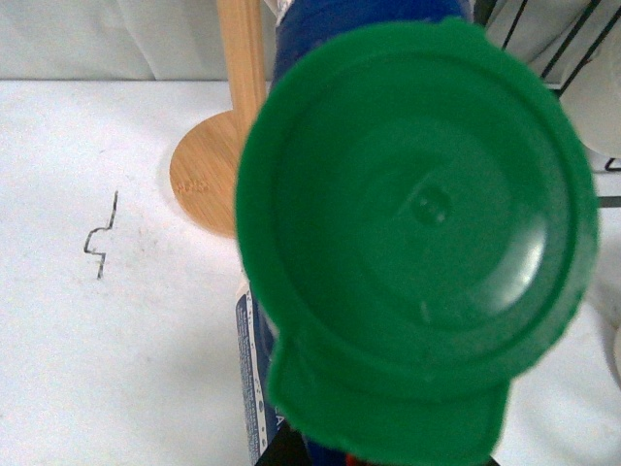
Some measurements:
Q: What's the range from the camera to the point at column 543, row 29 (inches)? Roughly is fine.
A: 11 in
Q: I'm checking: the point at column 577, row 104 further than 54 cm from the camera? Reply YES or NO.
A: NO
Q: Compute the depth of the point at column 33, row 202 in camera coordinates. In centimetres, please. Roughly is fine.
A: 27 cm
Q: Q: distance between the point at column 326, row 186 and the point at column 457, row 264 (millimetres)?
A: 23 mm
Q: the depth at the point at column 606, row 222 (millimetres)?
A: 291 mm
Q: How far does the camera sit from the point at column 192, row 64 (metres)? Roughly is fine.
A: 0.33 m
